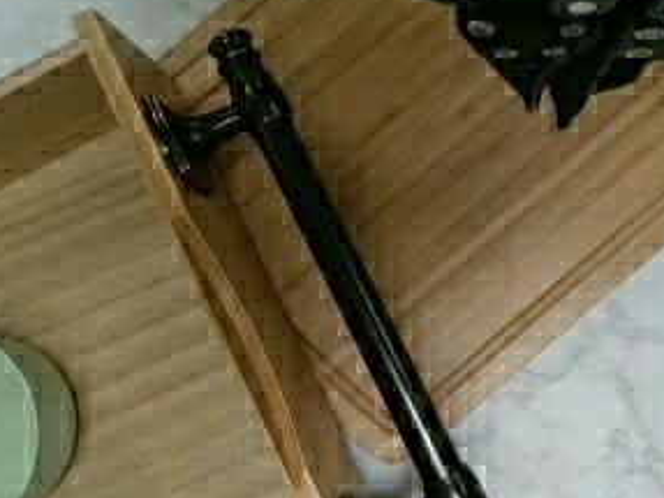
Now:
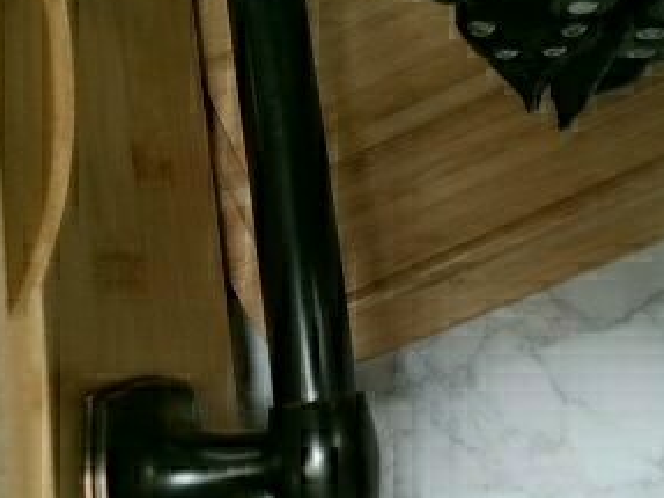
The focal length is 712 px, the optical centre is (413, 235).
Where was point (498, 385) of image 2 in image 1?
[510, 431]
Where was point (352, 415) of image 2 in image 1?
[467, 477]
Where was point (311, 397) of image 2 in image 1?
[444, 475]
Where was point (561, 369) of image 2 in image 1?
[541, 410]
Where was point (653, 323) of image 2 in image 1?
[582, 367]
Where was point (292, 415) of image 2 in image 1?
[439, 488]
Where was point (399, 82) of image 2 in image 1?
[399, 273]
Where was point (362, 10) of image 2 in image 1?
[363, 236]
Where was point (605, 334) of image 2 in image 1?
[559, 382]
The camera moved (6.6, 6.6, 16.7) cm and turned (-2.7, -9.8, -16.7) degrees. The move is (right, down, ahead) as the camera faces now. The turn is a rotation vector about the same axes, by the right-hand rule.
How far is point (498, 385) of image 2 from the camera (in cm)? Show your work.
In image 1: (510, 431)
Lens distortion: small
With the camera's turn undone = (510, 431) rotated by (2.7, 9.8, 16.7) degrees = (576, 439)
Disparity in x = 576 − 498 = 78 px
Pixels from centre = 576 − 413 = 163 px
Depth = (focal length × move right − pixels from centre × move ahead) / disparity = (712 × 6.6 − 163 × 16.7) / 78 = (4699.2 − 2722.1) / 78 = 1977.1 / 78 = 25.3 cm
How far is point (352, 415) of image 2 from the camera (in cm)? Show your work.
In image 1: (467, 477)
Lens distortion: small
With the camera's turn undone = (467, 477) rotated by (2.7, 9.8, 16.7) degrees = (520, 468)
Disparity in x = 520 − 352 = 168 px
Pixels from centre = 520 − 413 = 107 px
Depth = (focal length × move right − pixels from centre × move ahead) / disparity = (712 × 6.6 − 107 × 16.7) / 168 = (4699.2 − 1786.9) / 168 = 2912.3 / 168 = 17.3 cm
